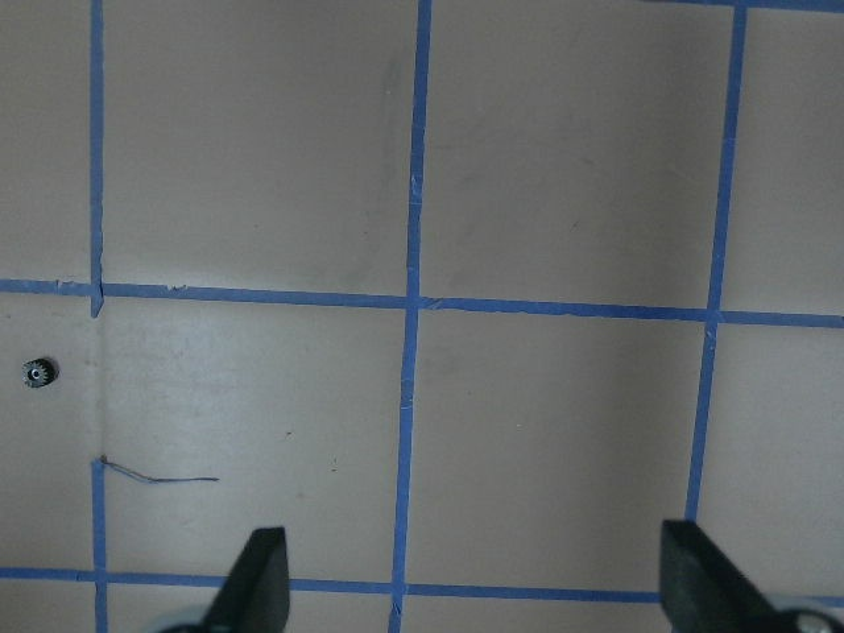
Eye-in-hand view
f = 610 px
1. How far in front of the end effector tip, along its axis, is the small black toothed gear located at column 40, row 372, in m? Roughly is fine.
0.32
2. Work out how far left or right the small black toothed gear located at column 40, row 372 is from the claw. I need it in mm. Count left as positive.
314
